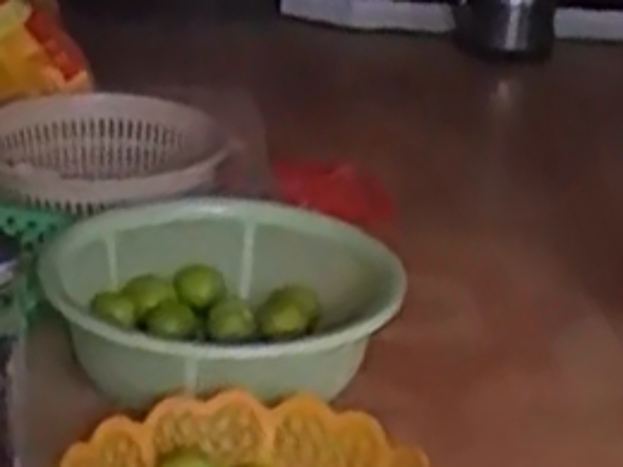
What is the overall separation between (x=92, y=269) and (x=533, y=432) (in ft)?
2.818

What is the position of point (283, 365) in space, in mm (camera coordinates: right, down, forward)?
(-16, 79, 834)

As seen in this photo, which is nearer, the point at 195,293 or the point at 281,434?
the point at 281,434

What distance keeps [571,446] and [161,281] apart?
0.839m

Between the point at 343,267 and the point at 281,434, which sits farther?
the point at 343,267

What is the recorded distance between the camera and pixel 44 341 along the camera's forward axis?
94.7cm

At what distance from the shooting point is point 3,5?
121.2 centimetres

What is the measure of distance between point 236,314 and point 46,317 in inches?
5.02

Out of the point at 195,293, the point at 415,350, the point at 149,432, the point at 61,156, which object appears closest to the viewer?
the point at 149,432

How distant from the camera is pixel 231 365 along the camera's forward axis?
32.32 inches

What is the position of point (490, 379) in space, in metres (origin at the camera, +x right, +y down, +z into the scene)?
(0.227, 0.186, 1.757)

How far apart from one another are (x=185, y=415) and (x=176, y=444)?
21mm

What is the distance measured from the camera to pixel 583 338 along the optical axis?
1890 mm

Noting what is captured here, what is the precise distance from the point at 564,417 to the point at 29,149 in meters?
0.847

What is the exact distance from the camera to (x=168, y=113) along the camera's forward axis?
3.988 feet

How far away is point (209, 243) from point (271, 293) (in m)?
0.059

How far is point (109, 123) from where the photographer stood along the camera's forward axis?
120.1 centimetres

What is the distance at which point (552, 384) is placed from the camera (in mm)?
1799

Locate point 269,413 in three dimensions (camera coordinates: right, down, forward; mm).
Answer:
(-24, 104, 806)

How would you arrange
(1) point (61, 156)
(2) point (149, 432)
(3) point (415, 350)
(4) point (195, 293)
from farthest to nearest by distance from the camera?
(3) point (415, 350) > (1) point (61, 156) > (4) point (195, 293) > (2) point (149, 432)

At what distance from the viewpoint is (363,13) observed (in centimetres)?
295.9

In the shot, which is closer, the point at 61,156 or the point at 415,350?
the point at 61,156

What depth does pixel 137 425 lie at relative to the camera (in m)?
0.773
